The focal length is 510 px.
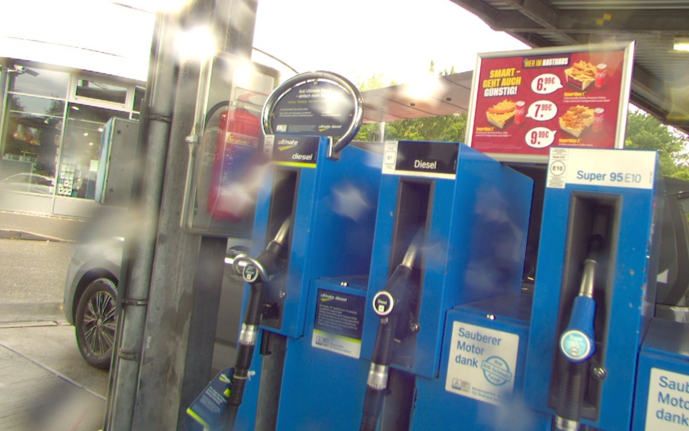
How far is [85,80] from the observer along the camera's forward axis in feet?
45.1

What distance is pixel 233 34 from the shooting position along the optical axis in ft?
6.47

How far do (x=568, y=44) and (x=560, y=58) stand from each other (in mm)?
125

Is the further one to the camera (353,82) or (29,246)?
(29,246)

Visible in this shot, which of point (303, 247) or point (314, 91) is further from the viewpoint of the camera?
point (303, 247)

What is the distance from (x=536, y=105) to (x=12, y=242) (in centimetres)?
1065

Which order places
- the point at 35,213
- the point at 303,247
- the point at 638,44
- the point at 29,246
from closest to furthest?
the point at 638,44
the point at 303,247
the point at 29,246
the point at 35,213

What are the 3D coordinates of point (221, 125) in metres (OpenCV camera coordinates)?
(-0.45, -0.32, 1.91)

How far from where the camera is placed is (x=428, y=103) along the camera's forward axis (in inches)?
551

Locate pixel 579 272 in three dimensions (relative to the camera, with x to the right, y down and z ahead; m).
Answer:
(1.02, 0.24, 2.14)

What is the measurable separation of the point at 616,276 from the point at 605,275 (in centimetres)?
5

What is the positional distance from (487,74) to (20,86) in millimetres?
18898

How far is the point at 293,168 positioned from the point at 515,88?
0.63 metres

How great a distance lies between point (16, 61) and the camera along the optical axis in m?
13.6

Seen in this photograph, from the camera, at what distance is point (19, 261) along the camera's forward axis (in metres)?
8.10

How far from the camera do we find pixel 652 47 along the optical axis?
3.86 ft

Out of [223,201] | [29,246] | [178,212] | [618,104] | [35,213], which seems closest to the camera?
[618,104]

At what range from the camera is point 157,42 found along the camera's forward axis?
2241 millimetres

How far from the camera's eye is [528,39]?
117 centimetres

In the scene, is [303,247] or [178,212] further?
[303,247]

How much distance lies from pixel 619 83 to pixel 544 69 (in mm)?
201

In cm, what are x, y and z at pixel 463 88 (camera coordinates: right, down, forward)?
(31, -32, 131)

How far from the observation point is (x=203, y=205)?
181 cm
